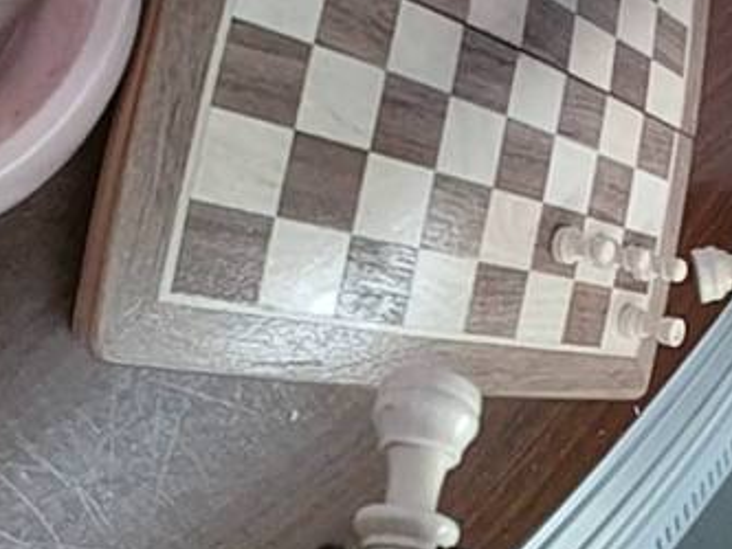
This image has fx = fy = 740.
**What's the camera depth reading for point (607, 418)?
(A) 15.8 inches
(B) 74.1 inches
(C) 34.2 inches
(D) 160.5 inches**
(A) 15.8 inches

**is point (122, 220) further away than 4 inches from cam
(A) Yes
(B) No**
(A) Yes

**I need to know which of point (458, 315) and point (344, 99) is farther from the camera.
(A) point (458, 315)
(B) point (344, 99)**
(A) point (458, 315)

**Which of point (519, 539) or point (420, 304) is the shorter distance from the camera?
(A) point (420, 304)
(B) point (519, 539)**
(A) point (420, 304)

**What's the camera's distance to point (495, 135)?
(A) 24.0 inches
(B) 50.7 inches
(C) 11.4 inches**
(C) 11.4 inches

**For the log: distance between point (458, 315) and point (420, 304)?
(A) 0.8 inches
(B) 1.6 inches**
(A) 0.8 inches

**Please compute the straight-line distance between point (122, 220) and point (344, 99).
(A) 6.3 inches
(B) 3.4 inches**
(B) 3.4 inches

